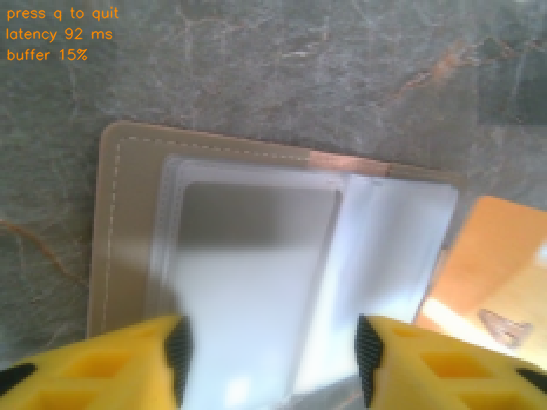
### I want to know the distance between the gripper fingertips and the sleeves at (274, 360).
Something like 3.7 centimetres.

